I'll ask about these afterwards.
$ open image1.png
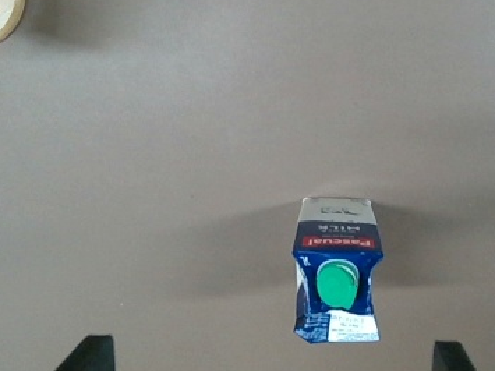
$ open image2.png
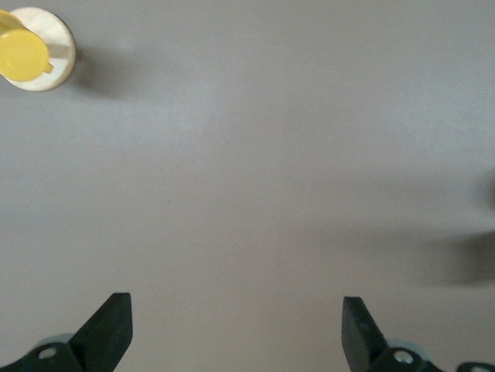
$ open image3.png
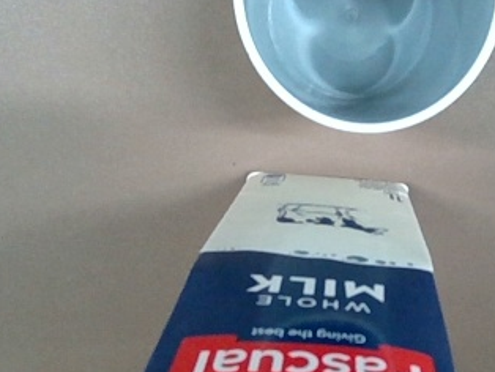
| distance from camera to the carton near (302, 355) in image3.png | 13.1 cm |
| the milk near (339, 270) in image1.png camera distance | 40.3 cm |
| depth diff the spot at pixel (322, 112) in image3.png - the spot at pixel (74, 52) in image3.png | -9.4 cm |
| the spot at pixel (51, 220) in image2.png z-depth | 63.2 cm |
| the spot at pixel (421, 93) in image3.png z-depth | 21.1 cm |
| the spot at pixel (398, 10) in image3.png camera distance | 26.5 cm |
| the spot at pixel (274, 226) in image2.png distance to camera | 61.0 cm |
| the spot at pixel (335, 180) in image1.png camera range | 59.1 cm |
